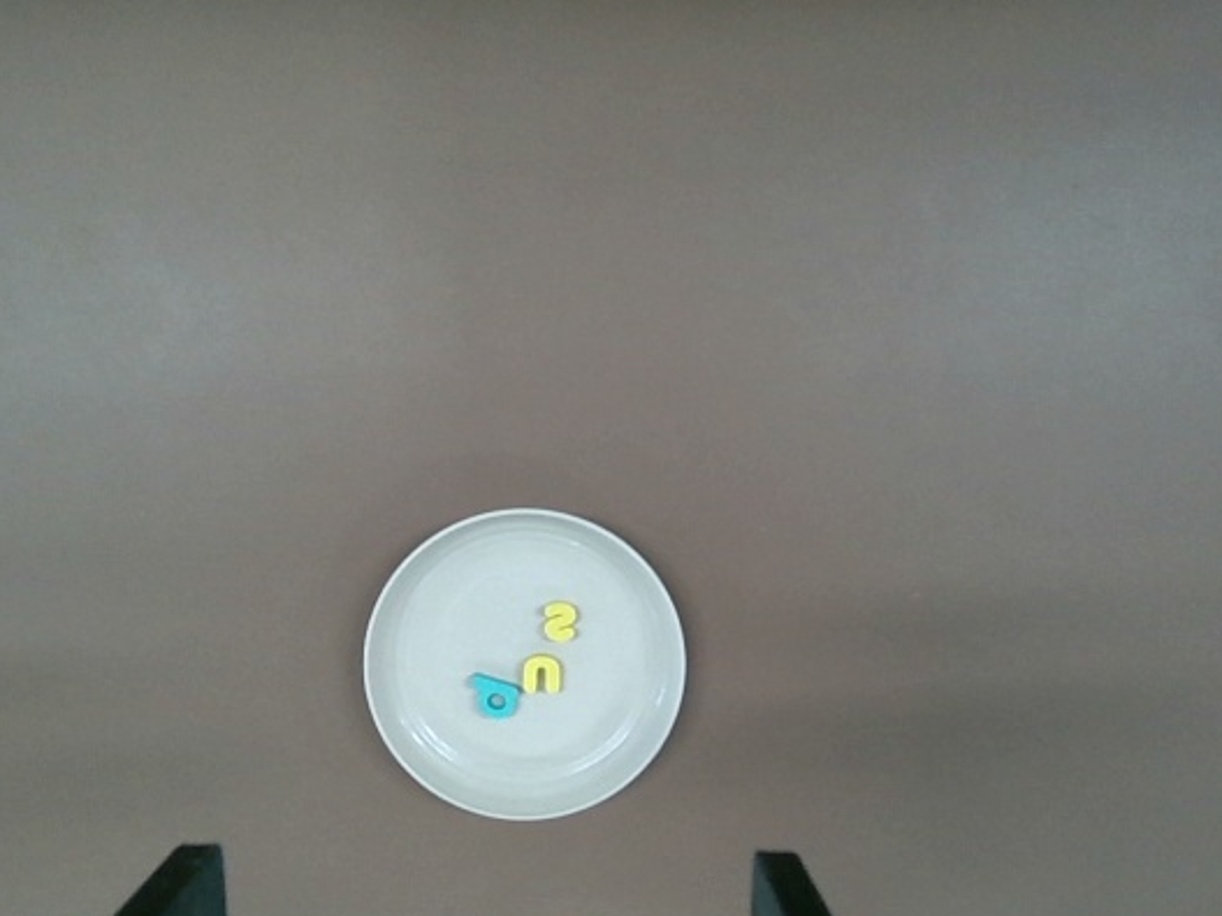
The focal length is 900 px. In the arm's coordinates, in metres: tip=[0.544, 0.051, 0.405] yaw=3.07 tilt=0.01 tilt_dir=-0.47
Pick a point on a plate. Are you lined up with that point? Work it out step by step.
Plate: pixel (527, 634)
Going straight down, the gripper lands at: (536, 567)
Gap right in the image ≈ -0.007 m
Gap up in the image ≈ -0.043 m
Image right, in the arm's axes = (cos(yaw), sin(yaw)) = (cos(3.07), sin(3.07)) = (-0.997, 0.072)
Image up, in the arm's axes = (-sin(yaw), cos(yaw)) = (-0.072, -0.997)
Move = gap right × image right + gap up × image up = -0.007 × (-0.997, 0.072) + (-0.043) × (-0.072, -0.997) = (0.010, 0.042) m
New position = tip + move = (0.544, 0.051) + (0.010, 0.042) = (0.554, 0.093) m
Length of the move = √(0.010² + 0.042²) = 0.043 m
Lined up (within 0.02 m)? 0.043 ≥ 0.02, so no
